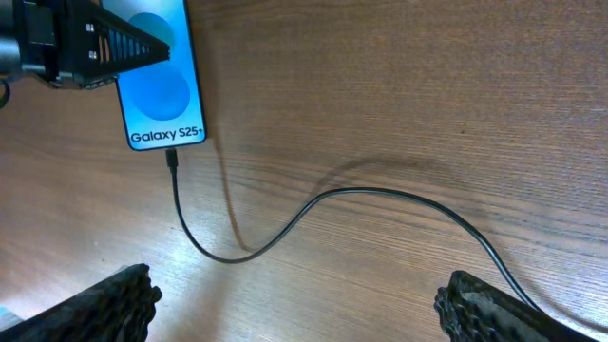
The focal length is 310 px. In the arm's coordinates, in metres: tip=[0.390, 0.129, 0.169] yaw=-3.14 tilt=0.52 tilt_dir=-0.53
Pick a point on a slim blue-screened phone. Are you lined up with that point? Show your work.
Slim blue-screened phone: at (161, 104)
Spot straight below the gripper: (398, 180)
Error right in the picture ≈ -0.228 m
Error up in the picture ≈ 0.061 m
Picture right, in the arm's axes = (cos(yaw), sin(yaw)) = (cos(-3.14), sin(-3.14)) = (-1.000, -0.002)
Picture up, in the arm's axes = (-sin(yaw), cos(yaw)) = (0.002, -1.000)
Move = error right · picture right + error up · picture up = -0.228 · (-1.000, -0.002) + 0.061 · (0.002, -1.000) = (0.228, -0.061) m
Goal = tip + move = (0.390, 0.129) + (0.228, -0.061) = (0.618, 0.068) m
Length of the move = √(0.228² + (-0.061)²) = 0.236 m
Lined up (within 0.02 m)? 0.236 ≥ 0.02, so no
